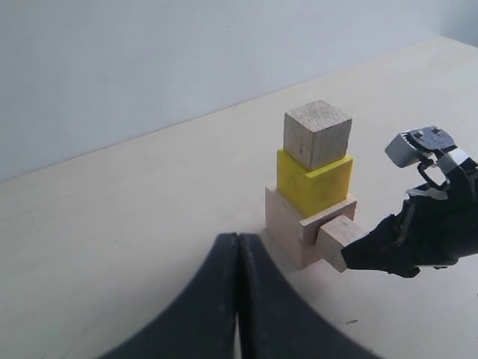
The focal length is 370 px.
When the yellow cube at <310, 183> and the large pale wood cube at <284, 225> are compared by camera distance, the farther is the large pale wood cube.
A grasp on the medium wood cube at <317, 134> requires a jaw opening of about 3 inches.
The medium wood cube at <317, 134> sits 13 inches from the camera.
